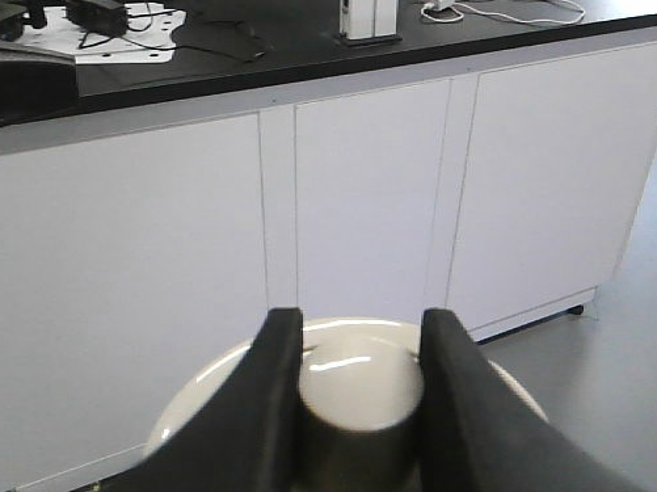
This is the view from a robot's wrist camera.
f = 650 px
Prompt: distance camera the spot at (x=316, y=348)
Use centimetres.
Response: Roughly 11.0 centimetres from the viewpoint.

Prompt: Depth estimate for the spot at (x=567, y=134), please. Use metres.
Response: Around 1.258 metres.

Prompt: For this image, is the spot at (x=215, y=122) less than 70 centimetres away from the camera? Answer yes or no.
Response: no

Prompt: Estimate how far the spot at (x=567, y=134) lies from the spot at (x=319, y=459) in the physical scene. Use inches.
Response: approx 50.3 inches

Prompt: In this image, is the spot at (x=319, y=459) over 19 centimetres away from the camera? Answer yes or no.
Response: no

